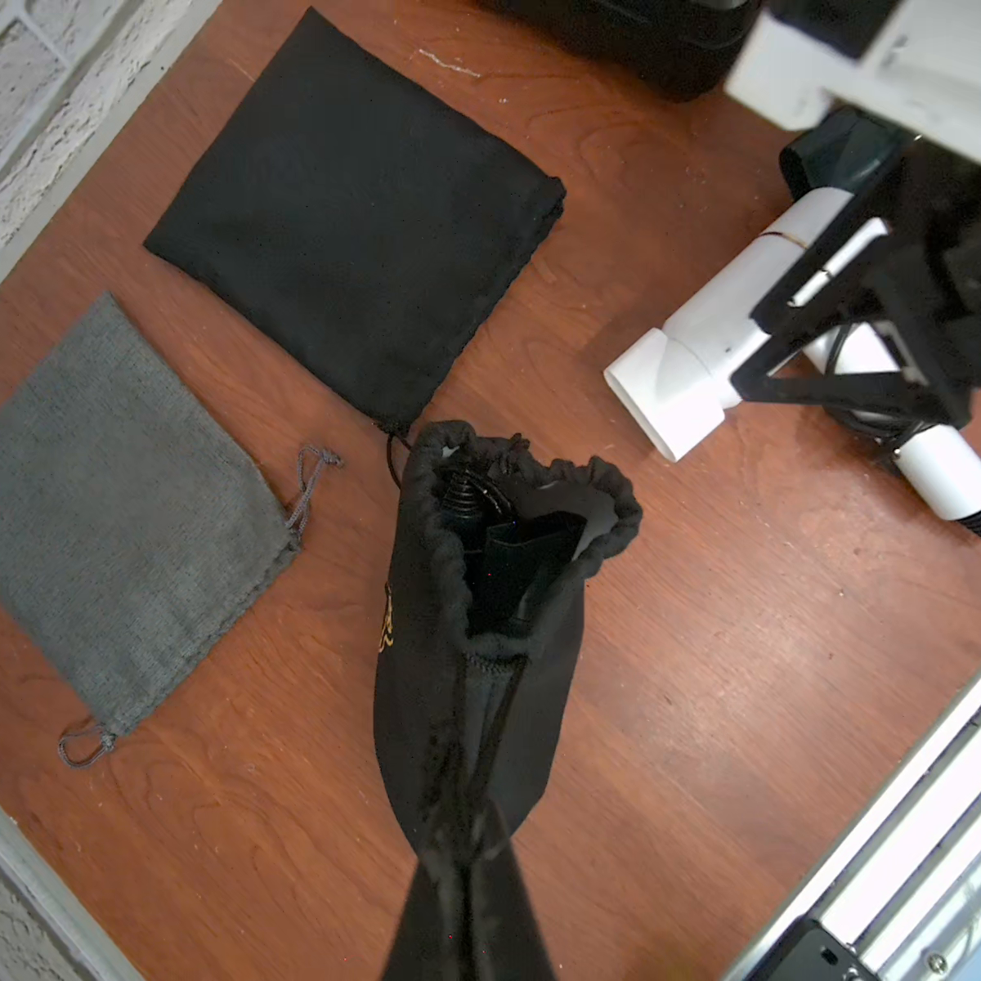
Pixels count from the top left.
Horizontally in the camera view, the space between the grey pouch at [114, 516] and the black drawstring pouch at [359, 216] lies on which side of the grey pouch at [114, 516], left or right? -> Right
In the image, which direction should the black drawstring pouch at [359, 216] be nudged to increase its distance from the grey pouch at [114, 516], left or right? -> Right
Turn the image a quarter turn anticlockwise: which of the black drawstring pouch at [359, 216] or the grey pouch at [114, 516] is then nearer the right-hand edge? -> The grey pouch
